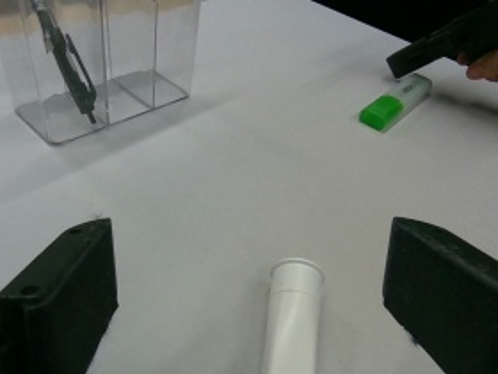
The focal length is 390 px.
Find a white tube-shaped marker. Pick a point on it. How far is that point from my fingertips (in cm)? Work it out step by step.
Where the fingertips would meet: at (255, 236), depth ≈ 11.2 cm
White tube-shaped marker: at (290, 355), depth ≈ 15.3 cm
Ahead = object depth - fingertip depth = 15.3 - 11.2 = 4.1 cm
Right of the fingertips ≈ 1.8 cm
Down from the fingertips ≈ 5.0 cm
Distance = √(ahead² + right² + down²) = √(4.1² + 1.8² + 5.0²) = 6.7 cm
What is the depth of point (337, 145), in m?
0.307
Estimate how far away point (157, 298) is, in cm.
18.7
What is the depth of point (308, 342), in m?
0.159
